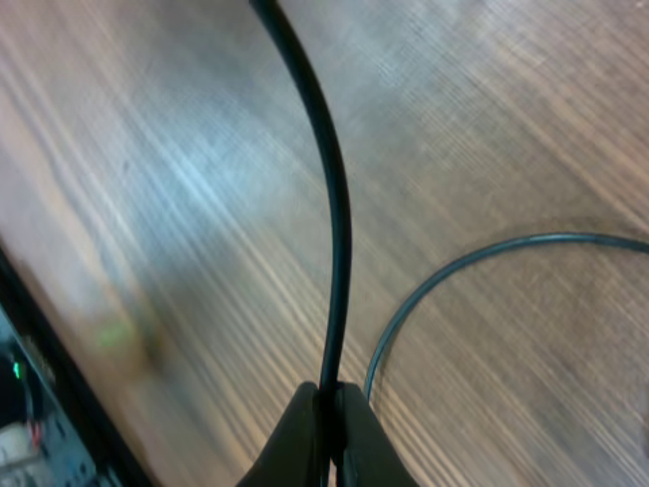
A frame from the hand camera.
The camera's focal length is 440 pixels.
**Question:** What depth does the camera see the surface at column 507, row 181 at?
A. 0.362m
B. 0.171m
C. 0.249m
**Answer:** B. 0.171m

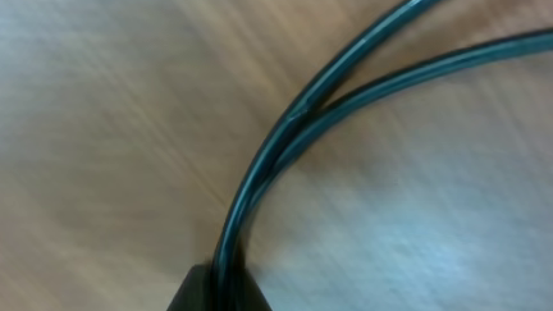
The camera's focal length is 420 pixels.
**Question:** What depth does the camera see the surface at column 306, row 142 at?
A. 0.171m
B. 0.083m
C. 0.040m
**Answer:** B. 0.083m

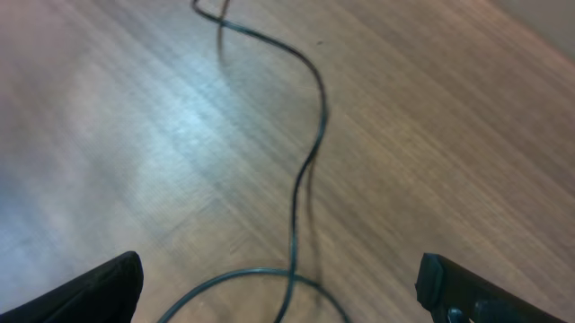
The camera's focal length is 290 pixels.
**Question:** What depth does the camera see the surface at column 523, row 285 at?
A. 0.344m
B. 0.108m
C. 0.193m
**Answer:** C. 0.193m

